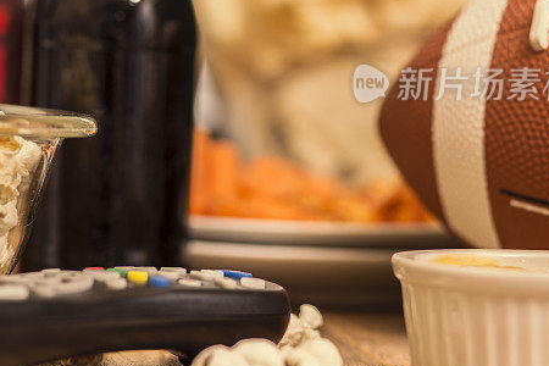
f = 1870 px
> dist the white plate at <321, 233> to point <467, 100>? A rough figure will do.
approx. 10 centimeters
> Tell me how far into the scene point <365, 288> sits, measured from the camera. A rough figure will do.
approx. 73 centimeters
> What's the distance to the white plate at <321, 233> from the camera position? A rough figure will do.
approx. 73 centimeters
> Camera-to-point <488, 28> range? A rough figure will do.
approx. 66 centimeters
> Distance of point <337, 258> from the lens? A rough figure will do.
approx. 72 centimeters
